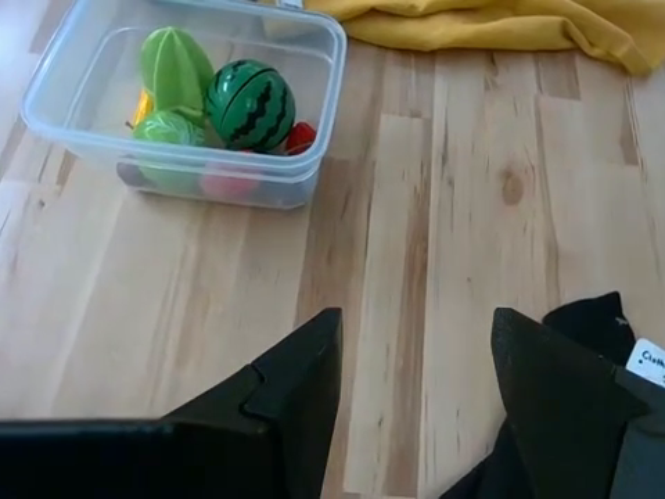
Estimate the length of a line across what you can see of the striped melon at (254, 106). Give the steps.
Real span ~ 6.0 cm
Opposite edges: (205, 106), (295, 106)
Apparent span = 295 - 205 = 90 px
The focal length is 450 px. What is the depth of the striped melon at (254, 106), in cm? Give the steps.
Depth = focal length * real span / apparent span = 450 * 6.0 / 90 = 30.0 cm
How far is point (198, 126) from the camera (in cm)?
31.8
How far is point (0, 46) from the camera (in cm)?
36.0
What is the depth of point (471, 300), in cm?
31.6
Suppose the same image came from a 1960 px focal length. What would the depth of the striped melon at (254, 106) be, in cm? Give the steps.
Depth = focal length * real span / apparent span = 1960 * 6.0 / 90 = 130.7 cm
